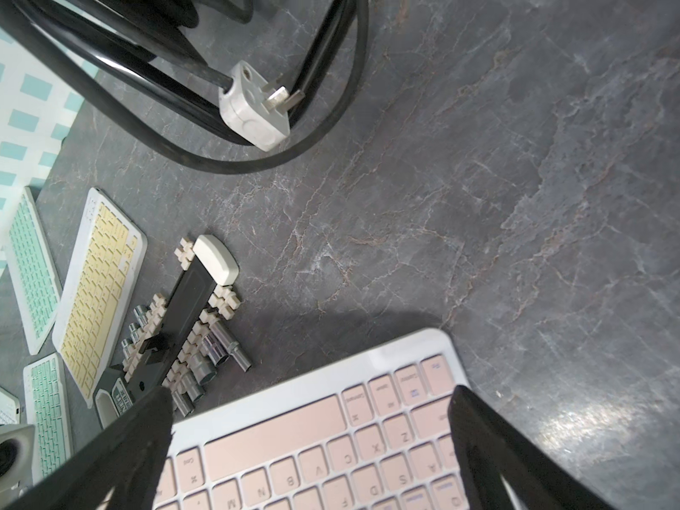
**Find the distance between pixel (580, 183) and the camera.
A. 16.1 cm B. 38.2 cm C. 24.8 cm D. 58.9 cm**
A

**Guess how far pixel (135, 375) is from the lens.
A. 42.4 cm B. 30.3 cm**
B

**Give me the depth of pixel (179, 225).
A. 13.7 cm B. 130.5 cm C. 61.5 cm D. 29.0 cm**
D

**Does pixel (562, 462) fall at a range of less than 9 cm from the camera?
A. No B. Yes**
A

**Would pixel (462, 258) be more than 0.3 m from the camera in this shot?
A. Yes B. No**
B

